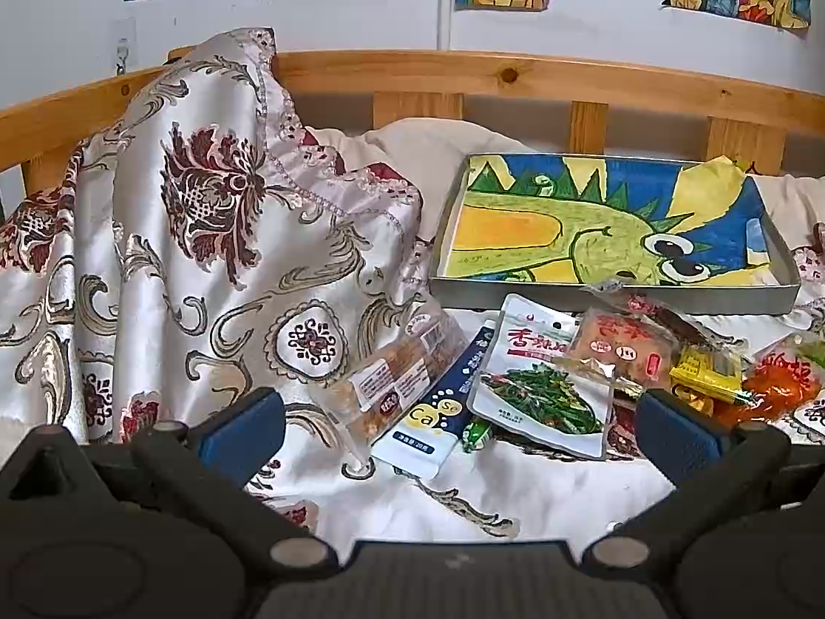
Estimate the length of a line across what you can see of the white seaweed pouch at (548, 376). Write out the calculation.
Real size ~ 9.4 cm
Opposite edges: (487, 355), (612, 398)
Size in pixels = sqrt((612 - 487)**2 + (398 - 355)**2) = 132 px
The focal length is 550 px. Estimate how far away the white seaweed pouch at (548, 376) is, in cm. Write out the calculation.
Depth = focal length * real size / size in pixels = 550 * 9.4 / 132 = 39.2 cm
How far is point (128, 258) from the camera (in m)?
0.297
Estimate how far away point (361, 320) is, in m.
0.426
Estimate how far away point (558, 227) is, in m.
0.596
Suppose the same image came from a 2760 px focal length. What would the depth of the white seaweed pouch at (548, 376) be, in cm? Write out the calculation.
Depth = focal length * real size / size in pixels = 2760 * 9.4 / 132 = 196.5 cm
